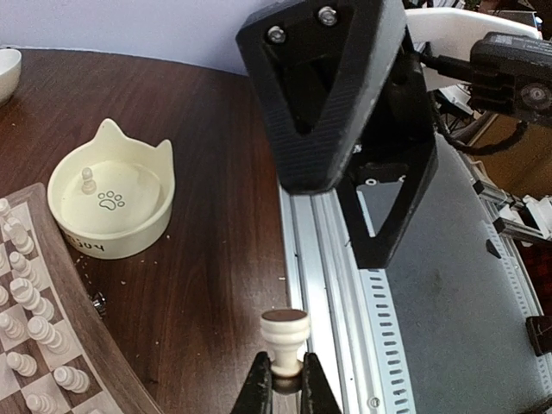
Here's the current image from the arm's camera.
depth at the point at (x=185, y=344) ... 214 millimetres
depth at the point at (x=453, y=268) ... 389 millimetres
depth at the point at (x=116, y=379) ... 158 millimetres
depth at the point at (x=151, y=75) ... 426 millimetres
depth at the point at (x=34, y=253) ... 181 millimetres
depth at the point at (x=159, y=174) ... 285 millimetres
